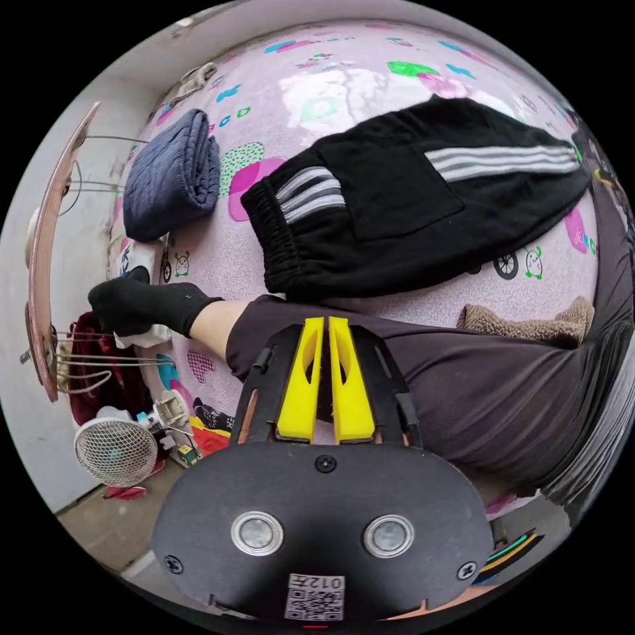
Input: Give the depth of point x=444, y=186 relative to the camera. A rough figure will do. Say it as you would aloud.
Output: Nineteen centimetres
Input: Point x=296, y=389 and point x=335, y=455: which of them is farther from the lens?
Output: Point x=296, y=389
Input: Is point x=276, y=237 more remote from the camera than point x=172, y=238? (yes/no)
Output: No
Input: Which is further into the scene, point x=235, y=292 or point x=466, y=302?
Output: Point x=235, y=292
Input: Let me check the distance from point x=172, y=238 to point x=276, y=237. A rough figure will do. Say it as you would aloud.
Output: Thirty-eight centimetres
